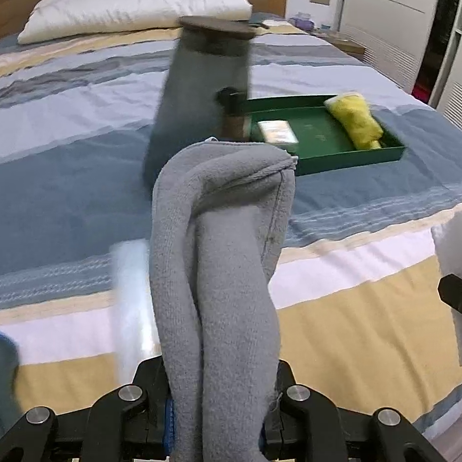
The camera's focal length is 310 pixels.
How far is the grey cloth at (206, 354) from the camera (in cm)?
9.1
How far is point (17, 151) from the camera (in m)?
0.496
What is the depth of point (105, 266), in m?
0.346
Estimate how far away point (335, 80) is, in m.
0.727
